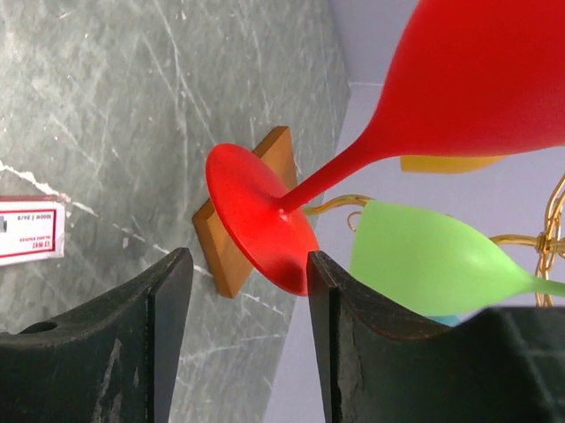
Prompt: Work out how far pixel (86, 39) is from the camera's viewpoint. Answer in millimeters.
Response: ~251mm

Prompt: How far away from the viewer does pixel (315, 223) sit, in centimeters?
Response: ~76.1cm

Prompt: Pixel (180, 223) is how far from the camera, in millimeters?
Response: ~370mm

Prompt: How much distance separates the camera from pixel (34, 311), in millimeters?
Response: ~242mm

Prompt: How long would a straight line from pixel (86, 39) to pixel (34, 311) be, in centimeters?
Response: ~18.5cm

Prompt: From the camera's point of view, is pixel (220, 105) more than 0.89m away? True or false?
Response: false

